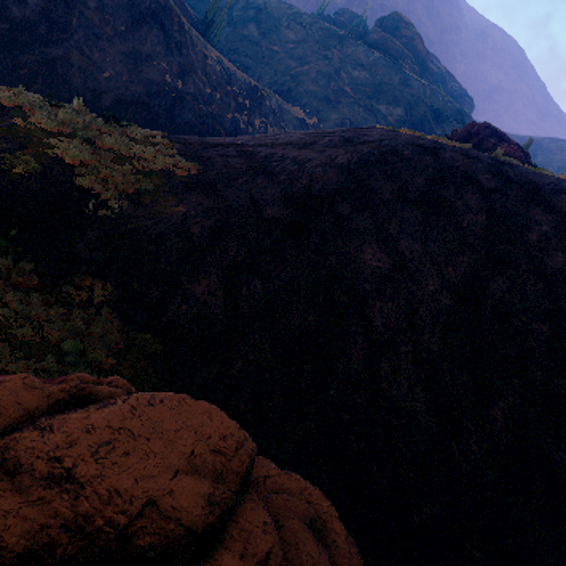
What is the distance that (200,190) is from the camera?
12709 millimetres

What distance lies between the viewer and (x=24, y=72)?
2184 centimetres

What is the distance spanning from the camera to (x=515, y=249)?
445 inches

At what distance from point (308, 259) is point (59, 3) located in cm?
2067

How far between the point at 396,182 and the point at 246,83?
94.3ft

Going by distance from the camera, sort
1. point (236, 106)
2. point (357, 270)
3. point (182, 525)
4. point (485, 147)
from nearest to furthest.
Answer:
point (182, 525)
point (357, 270)
point (485, 147)
point (236, 106)

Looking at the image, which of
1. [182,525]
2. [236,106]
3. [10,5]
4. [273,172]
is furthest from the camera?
[236,106]

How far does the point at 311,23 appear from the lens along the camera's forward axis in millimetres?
56491

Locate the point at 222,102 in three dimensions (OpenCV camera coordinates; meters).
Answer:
(-3.84, -11.51, 33.43)

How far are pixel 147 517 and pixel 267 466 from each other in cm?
248

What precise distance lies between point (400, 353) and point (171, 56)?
86.2ft

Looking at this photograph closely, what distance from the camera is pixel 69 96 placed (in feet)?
74.8

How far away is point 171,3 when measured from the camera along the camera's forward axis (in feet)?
110

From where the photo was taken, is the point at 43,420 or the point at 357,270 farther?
the point at 357,270

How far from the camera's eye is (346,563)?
14.4ft

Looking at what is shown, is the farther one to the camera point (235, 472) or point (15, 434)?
point (235, 472)

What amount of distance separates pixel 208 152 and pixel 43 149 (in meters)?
5.23

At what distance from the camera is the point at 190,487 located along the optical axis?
10.8ft

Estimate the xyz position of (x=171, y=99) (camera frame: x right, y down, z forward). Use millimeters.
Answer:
(-5856, -9632, 27600)

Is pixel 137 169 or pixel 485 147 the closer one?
pixel 137 169

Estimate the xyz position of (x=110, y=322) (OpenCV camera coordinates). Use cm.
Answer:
(-307, 73, 923)

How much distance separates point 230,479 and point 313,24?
60317 millimetres

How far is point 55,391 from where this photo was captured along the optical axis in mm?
3801
